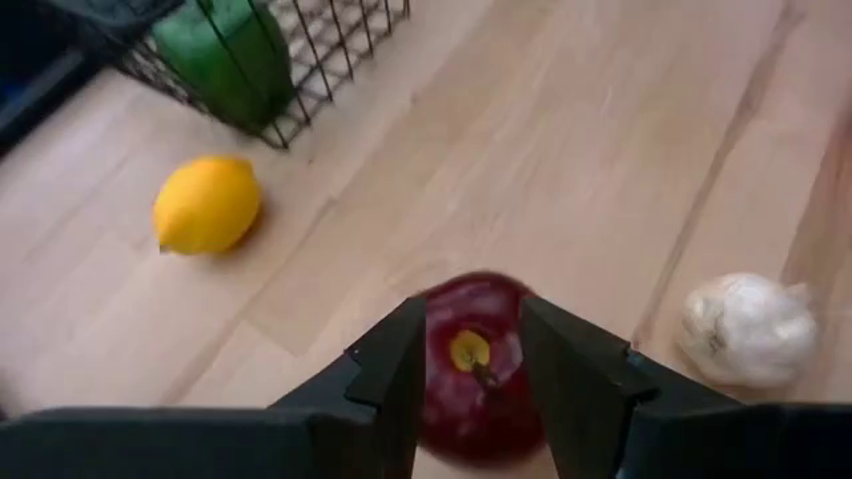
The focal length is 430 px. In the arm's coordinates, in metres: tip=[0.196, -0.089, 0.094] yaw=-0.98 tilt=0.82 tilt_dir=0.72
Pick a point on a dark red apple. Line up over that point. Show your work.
Dark red apple: pixel (475, 362)
Where the gripper would land: (476, 349)
Gap right in the image: about -0.001 m
Gap up in the image: about -0.004 m
Image right, in the arm's axes = (cos(yaw), sin(yaw)) = (cos(-0.98), sin(-0.98)) = (0.557, -0.830)
Image up, in the arm's axes = (-sin(yaw), cos(yaw)) = (0.830, 0.557)
Move = gap right * image right + gap up * image up = -0.001 * (0.557, -0.830) + (-0.004) * (0.830, 0.557) = (-0.004, -0.001) m
New position = tip + move = (0.196, -0.089) + (-0.004, -0.001) = (0.192, -0.090) m
Length of the move = sqrt((-0.004)^2 + (-0.001)^2) = 0.004 m
Already lined up (within 0.02 m)? 0.004 < 0.02, so yes
